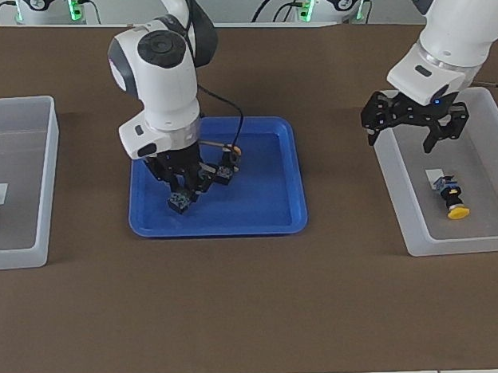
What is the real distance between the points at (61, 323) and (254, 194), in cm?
42.0
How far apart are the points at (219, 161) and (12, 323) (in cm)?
47.4
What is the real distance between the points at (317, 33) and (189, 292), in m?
0.725
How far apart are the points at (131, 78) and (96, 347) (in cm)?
44.6
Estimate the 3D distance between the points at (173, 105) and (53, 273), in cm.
40.2
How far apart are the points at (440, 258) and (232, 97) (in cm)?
52.4
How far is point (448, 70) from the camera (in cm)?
63.9
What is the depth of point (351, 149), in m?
1.038
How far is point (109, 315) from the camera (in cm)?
82.9
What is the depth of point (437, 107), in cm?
69.7
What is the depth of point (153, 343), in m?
0.807
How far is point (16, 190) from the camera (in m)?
0.961
